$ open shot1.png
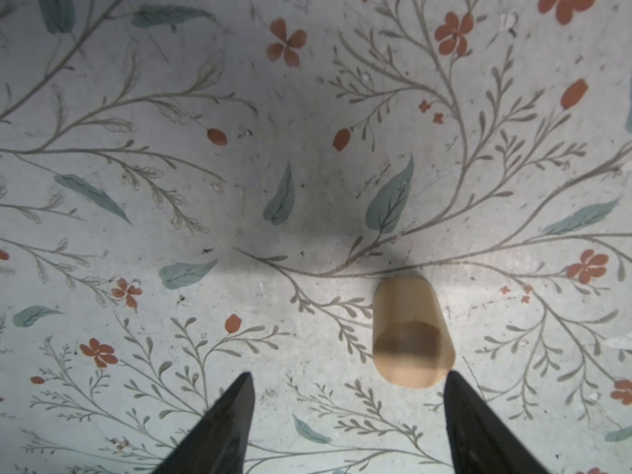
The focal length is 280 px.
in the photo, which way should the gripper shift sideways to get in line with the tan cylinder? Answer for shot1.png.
right

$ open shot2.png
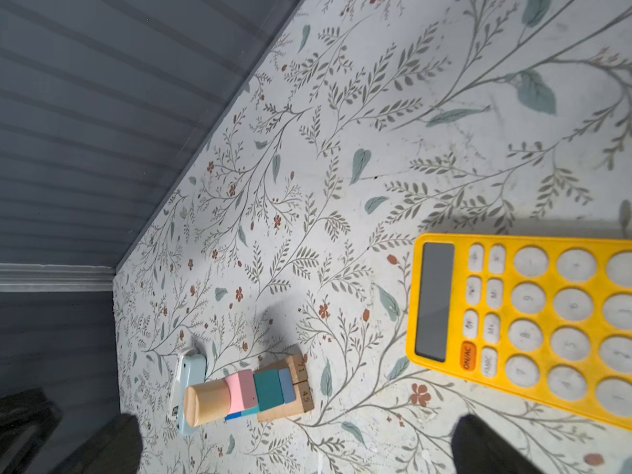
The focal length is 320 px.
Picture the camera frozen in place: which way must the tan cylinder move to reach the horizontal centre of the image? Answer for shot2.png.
right

